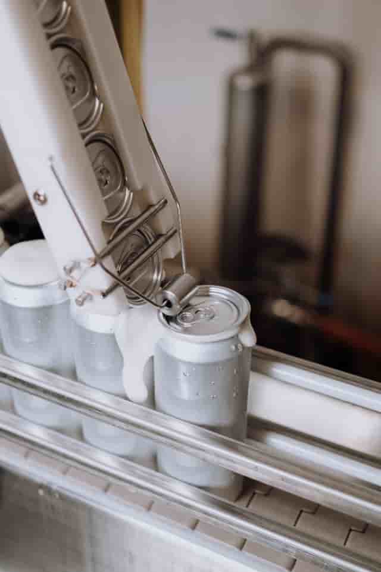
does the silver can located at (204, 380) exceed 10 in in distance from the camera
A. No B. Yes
B.
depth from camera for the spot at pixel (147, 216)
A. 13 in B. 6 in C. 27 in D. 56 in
C.
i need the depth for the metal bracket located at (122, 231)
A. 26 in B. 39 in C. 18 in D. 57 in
A.
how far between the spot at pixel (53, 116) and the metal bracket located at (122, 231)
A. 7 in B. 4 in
B.
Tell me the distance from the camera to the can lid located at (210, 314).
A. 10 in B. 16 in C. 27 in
C.
